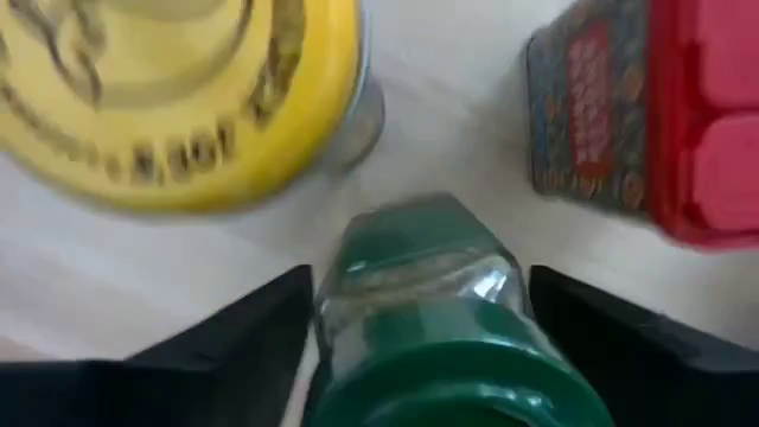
What distance separates the red boxy container at (x=652, y=119) from the camera in millimetres? Answer: The red boxy container at (x=652, y=119) is at a depth of 77mm.
Straight-line distance, gripper fingertips to the yellow-lidded jar at (x=178, y=96) in millimetres? Answer: The gap between the jaw tips and the yellow-lidded jar at (x=178, y=96) is about 80mm.
Work out how much the end effector should move sideways and vertically to point at the red boxy container at (x=652, y=119). Give it in millimetres. Answer: Along its own axes, the gripper should go toward the red boxy container at (x=652, y=119) by 43mm to the right and 47mm up.
